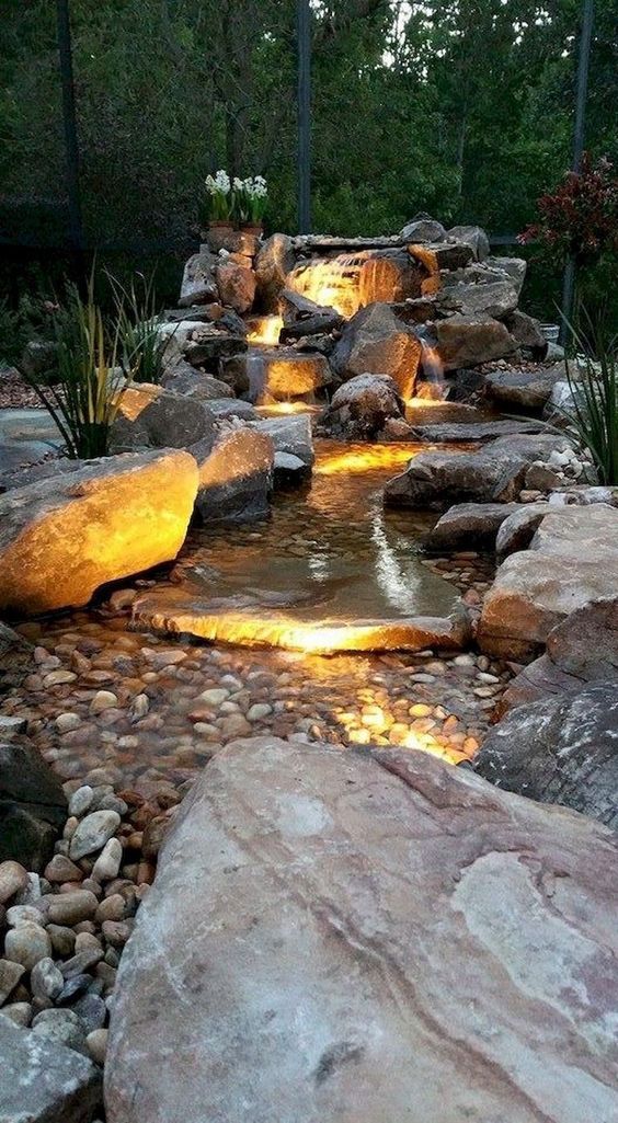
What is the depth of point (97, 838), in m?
1.687
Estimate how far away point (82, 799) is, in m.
1.801
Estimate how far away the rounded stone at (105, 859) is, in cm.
161.6
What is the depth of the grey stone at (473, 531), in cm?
350.4
